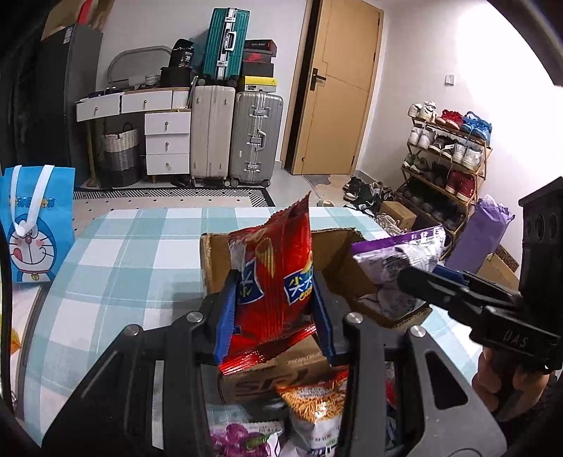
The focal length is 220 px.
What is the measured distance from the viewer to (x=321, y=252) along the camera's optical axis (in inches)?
13.52

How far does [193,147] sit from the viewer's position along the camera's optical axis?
1951mm

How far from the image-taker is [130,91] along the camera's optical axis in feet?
4.667

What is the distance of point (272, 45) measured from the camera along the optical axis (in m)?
1.784

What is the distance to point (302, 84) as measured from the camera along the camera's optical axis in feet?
8.137

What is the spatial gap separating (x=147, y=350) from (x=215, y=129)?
2.165 metres

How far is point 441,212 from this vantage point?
1.687 metres

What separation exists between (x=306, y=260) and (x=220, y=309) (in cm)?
4.3

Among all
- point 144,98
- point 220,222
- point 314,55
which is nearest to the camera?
point 220,222

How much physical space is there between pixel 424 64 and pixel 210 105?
2.722 m

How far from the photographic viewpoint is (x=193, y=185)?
2.110 meters

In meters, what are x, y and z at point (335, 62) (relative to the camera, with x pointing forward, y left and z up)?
(2.296, -0.836, 2.183)

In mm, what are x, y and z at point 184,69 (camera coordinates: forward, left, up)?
(1546, 849, 1435)

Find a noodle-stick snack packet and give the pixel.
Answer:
(317, 404)

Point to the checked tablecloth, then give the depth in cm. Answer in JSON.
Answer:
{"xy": [134, 253], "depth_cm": 38.9}

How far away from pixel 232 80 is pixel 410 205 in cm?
228.5

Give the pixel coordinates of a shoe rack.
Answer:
(446,161)

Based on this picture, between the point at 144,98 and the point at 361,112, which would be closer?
the point at 144,98

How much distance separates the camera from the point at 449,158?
4.684 feet

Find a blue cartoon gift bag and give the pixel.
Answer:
(35, 225)

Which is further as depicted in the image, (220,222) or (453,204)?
(453,204)

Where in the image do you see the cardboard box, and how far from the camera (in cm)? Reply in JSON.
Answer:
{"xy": [338, 260], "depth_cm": 35.7}

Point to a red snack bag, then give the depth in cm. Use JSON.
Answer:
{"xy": [274, 274], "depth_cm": 9.6}
